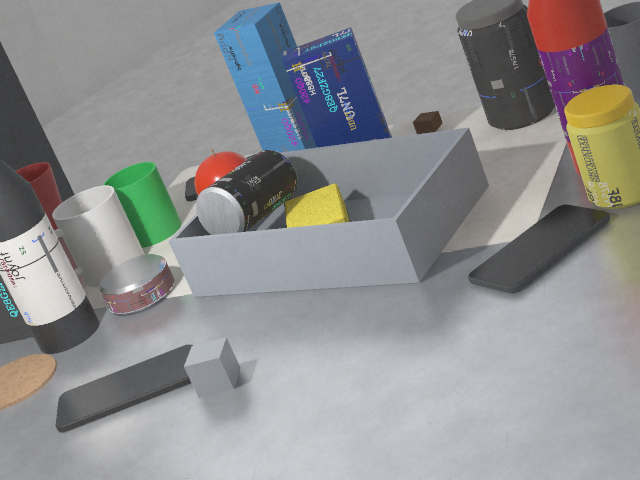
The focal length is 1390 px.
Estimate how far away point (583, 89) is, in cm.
145.4
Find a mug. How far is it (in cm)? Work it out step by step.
Pixel: (146, 202)
Opposite edges: (126, 213), (167, 192)
Size in pixels = sqrt((167 - 126)^2 + (213 - 192)^2) = 46 px
True size ≈ 5.9 cm
Distance = focal length * true size / size in pixels = 1390 * 5.9 / 46 = 178.3 cm
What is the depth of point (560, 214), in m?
1.44
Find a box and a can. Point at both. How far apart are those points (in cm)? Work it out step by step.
Box: pixel (335, 90), depth ≈ 165.9 cm
Can: pixel (137, 284), depth ≈ 160.5 cm
Offset across the image ≈ 32.4 cm
Depth offset = 165.9 - 160.5 = 5.4 cm
Total distance = sqrt(offset across the image^2 + depth offset^2) = sqrt(32.4^2 + 5.4^2) = 32.8 cm
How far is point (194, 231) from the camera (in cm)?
160.2
